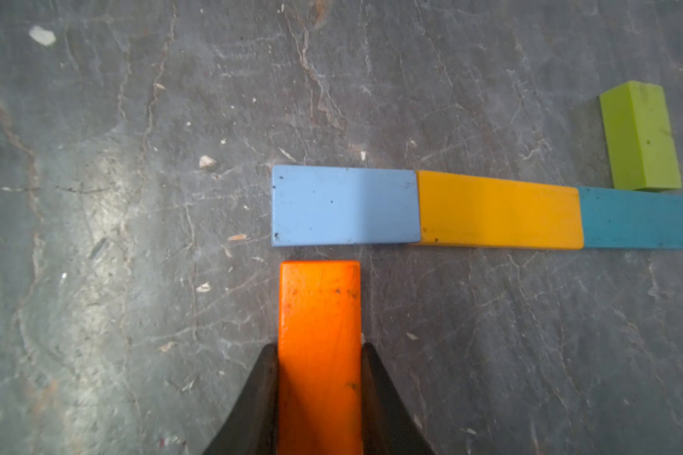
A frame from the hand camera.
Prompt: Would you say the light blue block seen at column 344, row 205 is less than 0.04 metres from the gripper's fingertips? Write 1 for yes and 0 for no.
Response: 0

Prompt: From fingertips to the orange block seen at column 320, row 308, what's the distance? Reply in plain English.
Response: From the end effector fingertips to the orange block seen at column 320, row 308 it is 2.5 centimetres.

